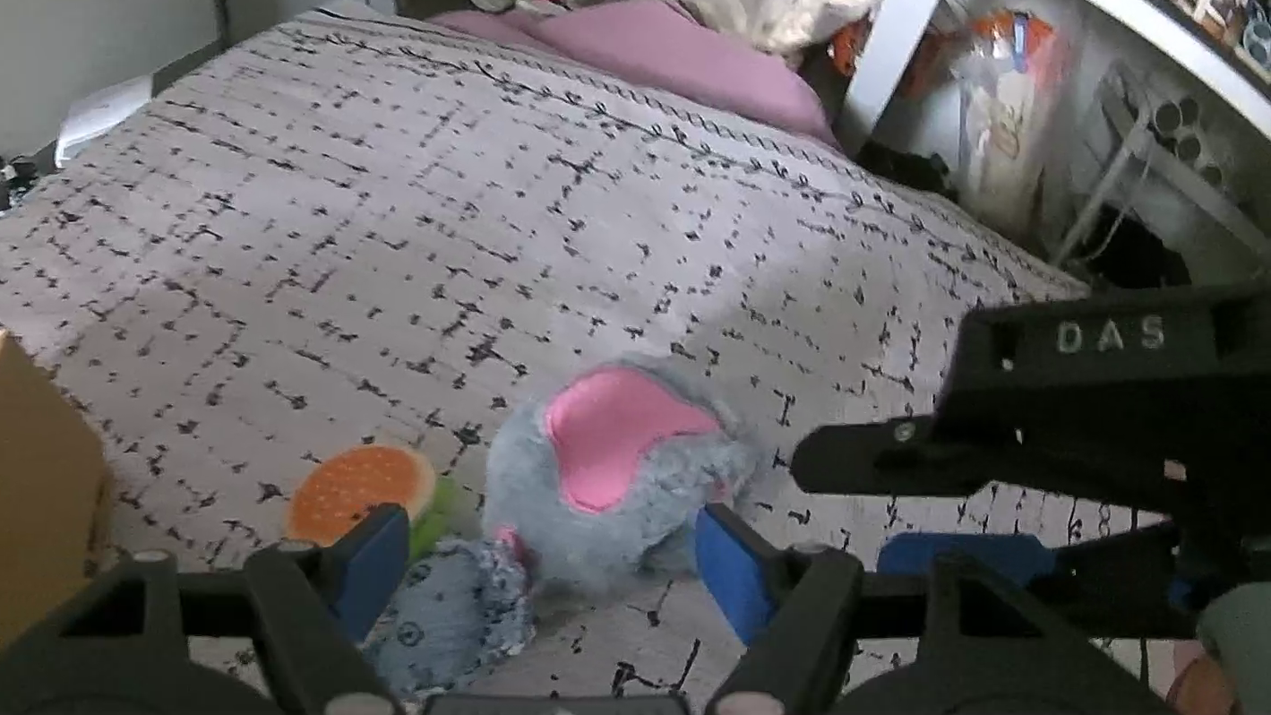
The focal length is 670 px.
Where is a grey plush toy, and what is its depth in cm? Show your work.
Pixel: (610, 466)
Opposite edges: (516, 540), (703, 391)
Size in pixels = √((703 − 516)² + (540 − 391)²) = 239 px
Actual size ≈ 7.4 cm
Depth = focal length × actual size / size in pixels = 670 × 7.4 / 239 = 20.7 cm
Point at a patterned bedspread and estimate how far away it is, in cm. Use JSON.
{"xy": [474, 226], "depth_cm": 36.2}
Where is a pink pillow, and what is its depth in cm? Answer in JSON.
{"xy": [652, 47], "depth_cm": 52.1}
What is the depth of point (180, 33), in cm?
124.7
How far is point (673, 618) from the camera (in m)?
0.223
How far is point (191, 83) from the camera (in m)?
0.446
